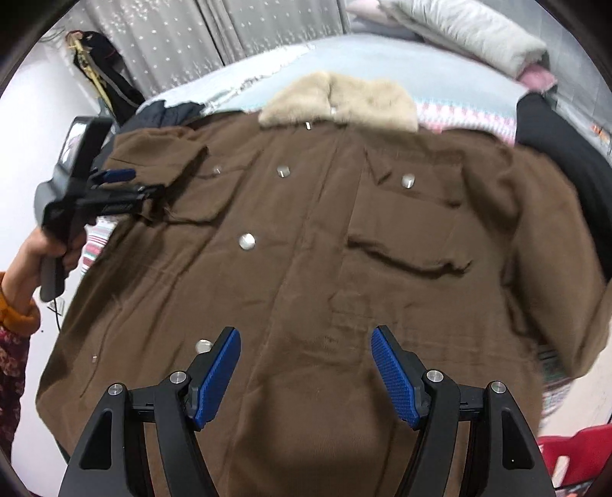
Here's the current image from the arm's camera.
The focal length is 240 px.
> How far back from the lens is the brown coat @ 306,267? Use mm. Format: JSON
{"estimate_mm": 209}
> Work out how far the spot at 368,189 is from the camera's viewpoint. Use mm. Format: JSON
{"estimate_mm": 245}
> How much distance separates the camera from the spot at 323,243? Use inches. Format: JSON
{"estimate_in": 8.6}
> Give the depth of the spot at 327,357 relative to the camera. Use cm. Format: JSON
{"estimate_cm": 16.6}
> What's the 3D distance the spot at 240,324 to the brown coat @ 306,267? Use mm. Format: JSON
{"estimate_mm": 75}
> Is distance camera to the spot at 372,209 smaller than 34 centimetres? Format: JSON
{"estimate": true}
